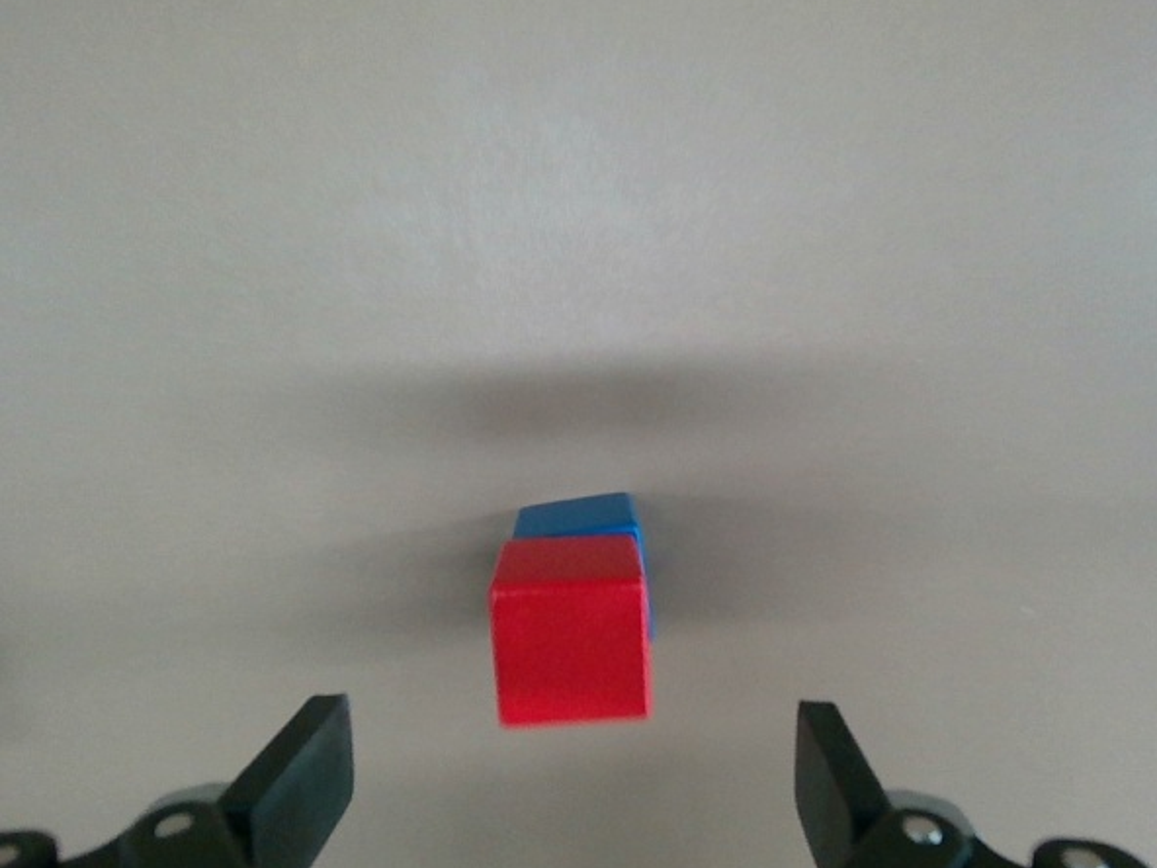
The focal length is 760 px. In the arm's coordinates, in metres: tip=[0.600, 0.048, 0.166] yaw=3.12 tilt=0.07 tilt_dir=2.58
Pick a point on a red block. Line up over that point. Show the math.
Red block: pixel (571, 628)
Spot straight below the gripper: (578, 594)
Error right in the image: about -0.003 m
Error up in the image: about -0.011 m
Image right, in the arm's axes = (cos(yaw), sin(yaw)) = (cos(3.12), sin(3.12)) = (-1.000, 0.022)
Image up, in the arm's axes = (-sin(yaw), cos(yaw)) = (-0.022, -1.000)
Move = error right * image right + error up * image up = -0.003 * (-1.000, 0.022) + (-0.011) * (-0.022, -1.000) = (0.003, 0.011) m
New position = tip + move = (0.600, 0.048) + (0.003, 0.011) = (0.603, 0.059) m
Distance to move = sqrt(0.003^2 + 0.011^2) = 0.011 m
Lined up already (within 0.02 m)? 0.011 < 0.02, so yes
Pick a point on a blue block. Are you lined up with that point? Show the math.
Blue block: pixel (579, 515)
Spot straight below the gripper: (578, 594)
Error right in the image: about 0.001 m
Error up in the image: about 0.008 m
Image right, in the arm's axes = (cos(yaw), sin(yaw)) = (cos(3.12), sin(3.12)) = (-1.000, 0.022)
Image up, in the arm's axes = (-sin(yaw), cos(yaw)) = (-0.022, -1.000)
Move = error right * image right + error up * image up = 0.001 * (-1.000, 0.022) + 0.008 * (-0.022, -1.000) = (-0.001, -0.008) m
New position = tip + move = (0.600, 0.048) + (-0.001, -0.008) = (0.599, 0.040) m
Distance to move = sqrt((-0.001)^2 + (-0.008)^2) = 0.008 m
Lined up (within 0.02 m)? 0.008 < 0.02, so yes
